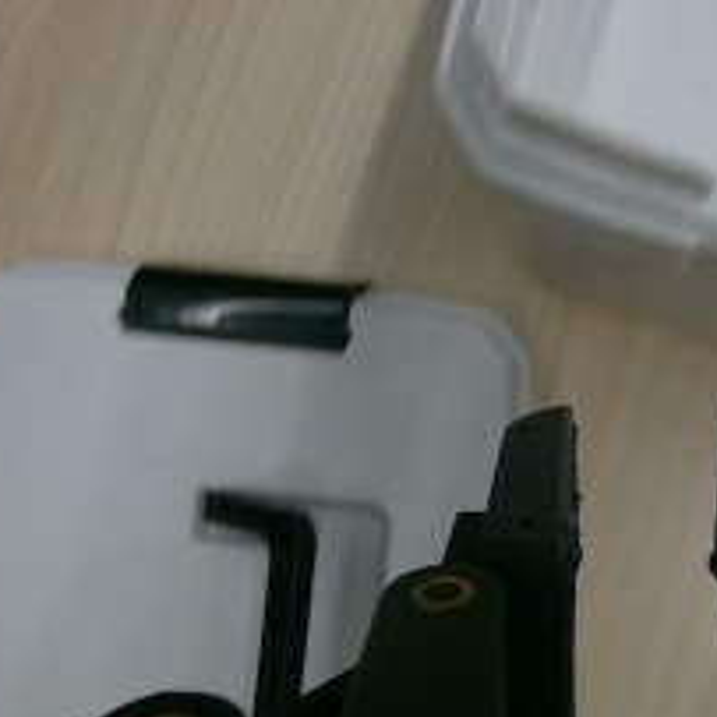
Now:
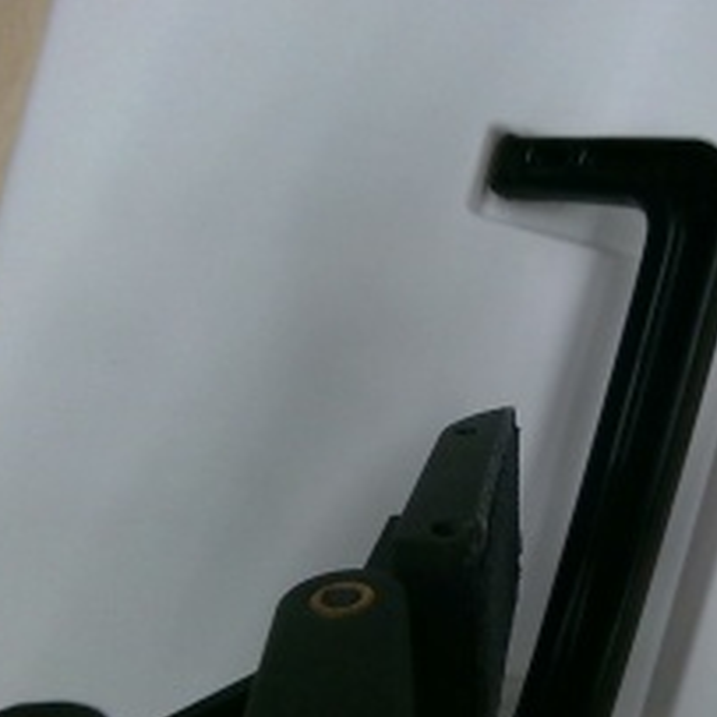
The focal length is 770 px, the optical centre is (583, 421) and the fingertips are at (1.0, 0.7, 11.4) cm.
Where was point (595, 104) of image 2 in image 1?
[250, 474]
